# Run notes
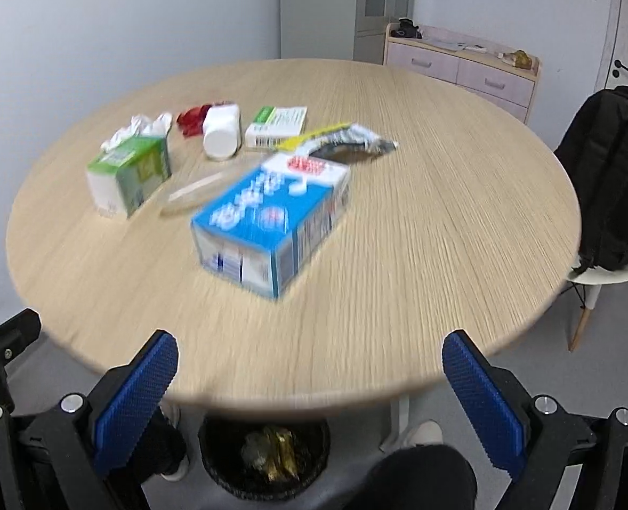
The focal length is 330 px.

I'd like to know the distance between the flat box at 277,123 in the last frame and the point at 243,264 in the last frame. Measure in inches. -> 8.9 inches.
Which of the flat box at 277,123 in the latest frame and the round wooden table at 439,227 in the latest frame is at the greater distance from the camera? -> The flat box.
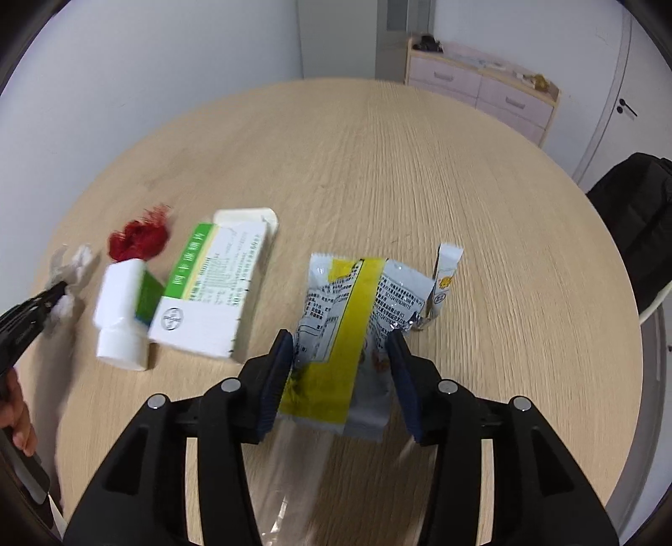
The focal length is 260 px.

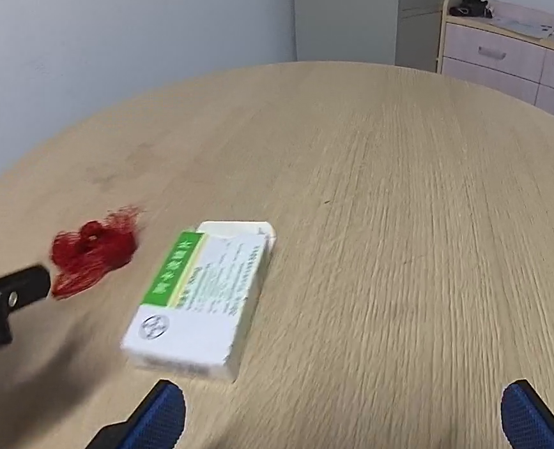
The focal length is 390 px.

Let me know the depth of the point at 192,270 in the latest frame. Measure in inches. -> 8.9 inches.
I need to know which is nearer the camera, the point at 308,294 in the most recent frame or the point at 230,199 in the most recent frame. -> The point at 308,294 in the most recent frame.
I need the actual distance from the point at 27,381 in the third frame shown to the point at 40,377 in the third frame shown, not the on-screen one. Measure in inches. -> 0.5 inches.
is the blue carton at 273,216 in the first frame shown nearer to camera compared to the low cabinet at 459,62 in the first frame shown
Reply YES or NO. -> YES.
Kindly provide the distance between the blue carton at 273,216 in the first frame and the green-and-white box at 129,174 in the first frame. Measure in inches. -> 6.0 inches.
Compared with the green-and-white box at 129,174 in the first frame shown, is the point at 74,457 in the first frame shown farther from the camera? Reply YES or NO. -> NO.
